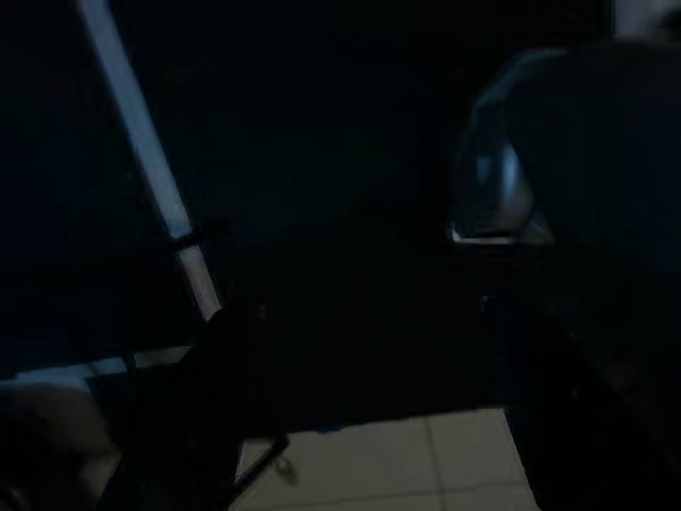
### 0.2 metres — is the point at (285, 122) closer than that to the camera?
no

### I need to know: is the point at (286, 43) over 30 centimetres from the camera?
yes

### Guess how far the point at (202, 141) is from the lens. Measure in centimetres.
about 44.1 centimetres

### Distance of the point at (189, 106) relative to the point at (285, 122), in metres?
about 0.098 metres

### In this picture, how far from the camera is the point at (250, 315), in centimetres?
about 9.7 centimetres

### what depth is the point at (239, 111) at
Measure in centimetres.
about 42.8 centimetres

